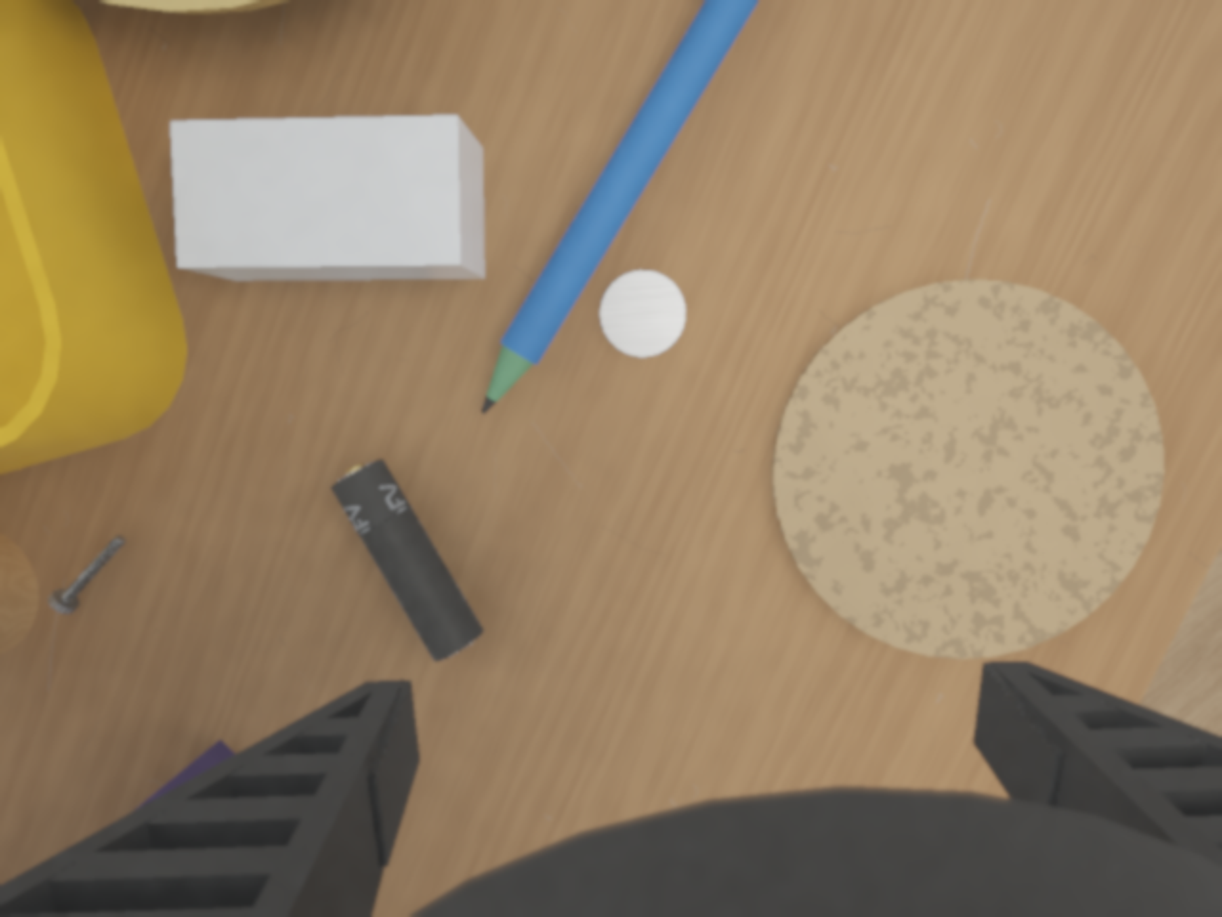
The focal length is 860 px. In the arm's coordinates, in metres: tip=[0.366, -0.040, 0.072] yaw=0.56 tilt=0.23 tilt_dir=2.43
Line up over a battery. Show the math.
Battery: pixel (407, 558)
Spot straight below the gripper: (678, 533)
Offset right in the image ≈ -0.064 m
Offset up in the image ≈ -0.002 m
Image right, in the arm's axes = (cos(yaw), sin(yaw)) = (cos(0.56), sin(0.56)) = (0.847, 0.531)
Image up, in the arm's axes = (-sin(yaw), cos(yaw)) = (-0.531, 0.847)
Move = offset right · image right + offset up · image up = -0.064 · (0.847, 0.531) + (-0.002) · (-0.531, 0.847) = (-0.053, -0.036) m
New position = tip + move = (0.366, -0.040) + (-0.053, -0.036) = (0.313, -0.076) m
Distance to move = √((-0.053)² + (-0.036)²) = 0.064 m
Lined up before moving (within 0.02 m)? 0.064 ≥ 0.02, so no
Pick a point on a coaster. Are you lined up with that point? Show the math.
Coaster: pixel (969, 469)
Spot straight below the gripper: (678, 533)
Offset right in the image ≈ 0.070 m
Offset up in the image ≈ 0.015 m
Image right, in the arm's axes = (cos(yaw), sin(yaw)) = (cos(0.56), sin(0.56)) = (0.847, 0.531)
Image up, in the arm's axes = (-sin(yaw), cos(yaw)) = (-0.531, 0.847)
Move = offset right · image right + offset up · image up = 0.070 · (0.847, 0.531) + 0.015 · (-0.531, 0.847) = (0.051, 0.050) m
New position = tip + move = (0.366, -0.040) + (0.051, 0.050) = (0.417, 0.010) m
Distance to move = √(0.051² + 0.050²) = 0.071 m
Lined up (within 0.02 m)? 0.071 ≥ 0.02, so no
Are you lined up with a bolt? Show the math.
Bolt: pixel (69, 595)
Spot straight below the gripper: (678, 533)
Offset right in the image ≈ -0.155 m
Offset up in the image ≈ -0.012 m
Image right, in the arm's axes = (cos(yaw), sin(yaw)) = (cos(0.56), sin(0.56)) = (0.847, 0.531)
Image up, in the arm's axes = (-sin(yaw), cos(yaw)) = (-0.531, 0.847)
Move = offset right · image right + offset up · image up = -0.155 · (0.847, 0.531) + (-0.012) · (-0.531, 0.847) = (-0.125, -0.092) m
New position = tip + move = (0.366, -0.040) + (-0.125, -0.092) = (0.241, -0.132) m
Distance to move = √((-0.125)² + (-0.092)²) = 0.155 m
Lined up (within 0.02 m)? 0.155 ≥ 0.02, so no
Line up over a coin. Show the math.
Coin: pixel (642, 314)
Spot straight below the gripper: (678, 533)
Offset right in the image ≈ -0.007 m
Offset up in the image ≈ 0.054 m
Image right, in the arm's axes = (cos(yaw), sin(yaw)) = (cos(0.56), sin(0.56)) = (0.847, 0.531)
Image up, in the arm's axes = (-sin(yaw), cos(yaw)) = (-0.531, 0.847)
Move = offset right · image right + offset up · image up = -0.007 · (0.847, 0.531) + 0.054 · (-0.531, 0.847) = (-0.035, 0.042) m
New position = tip + move = (0.366, -0.040) + (-0.035, 0.042) = (0.331, 0.002) m
Distance to move = √((-0.035)² + 0.042²) = 0.055 m
Lined up before moving (within 0.02 m)? 0.055 ≥ 0.02, so no
